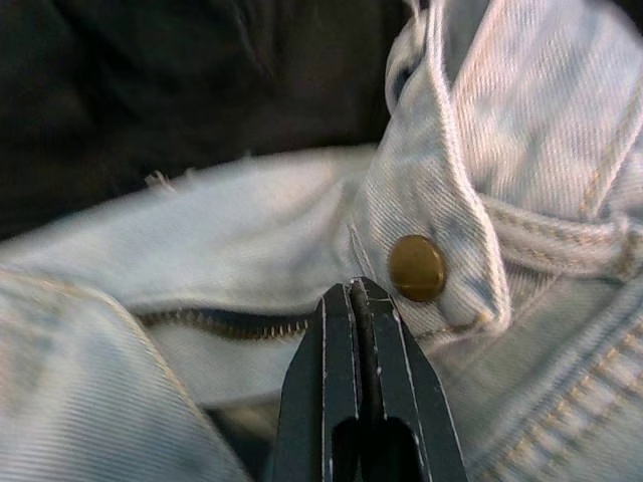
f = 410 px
- What's the straight distance from the spot at pixel column 397, row 98 over to the spot at pixel column 385, row 250 in mm? Just the number.
= 47
- What is the depth value of the spot at pixel column 625, row 287 in mm? Just the number.
= 84
- How far does the camera sit from the spot at pixel column 143, row 342 in mm? Just the number.
= 104
- Report the point-to-point distance between the spot at pixel column 493, row 249 and the spot at pixel column 616, row 369. In mm, please. Just the number.
= 33
